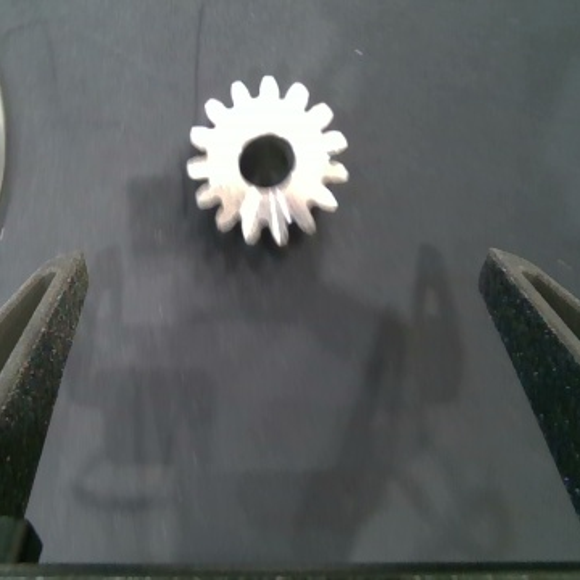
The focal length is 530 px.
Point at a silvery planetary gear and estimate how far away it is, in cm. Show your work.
Pixel: (269, 126)
Edges: (264, 227), (272, 77)
Apparent size = √((272 − 264)² + (227 − 77)²) = 150 px
Actual size ≈ 3.9 cm
Depth = focal length × actual size ÷ apparent size = 530 × 3.9 ÷ 150 = 13.8 cm
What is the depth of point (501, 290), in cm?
11.6
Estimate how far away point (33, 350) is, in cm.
9.2
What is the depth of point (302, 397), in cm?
17.6
